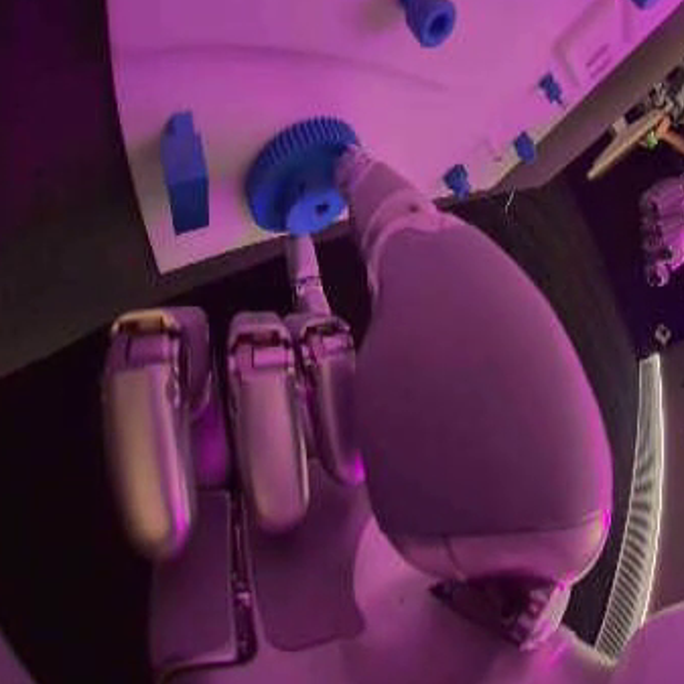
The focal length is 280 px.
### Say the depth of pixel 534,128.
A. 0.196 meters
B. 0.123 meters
A

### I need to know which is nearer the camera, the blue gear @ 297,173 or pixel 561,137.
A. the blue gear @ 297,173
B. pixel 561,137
A

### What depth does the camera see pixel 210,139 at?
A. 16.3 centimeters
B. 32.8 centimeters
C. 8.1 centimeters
C

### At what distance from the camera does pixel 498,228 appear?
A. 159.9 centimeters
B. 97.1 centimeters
B

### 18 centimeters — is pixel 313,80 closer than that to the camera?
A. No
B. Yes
B

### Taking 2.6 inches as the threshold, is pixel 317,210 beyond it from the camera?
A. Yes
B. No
A

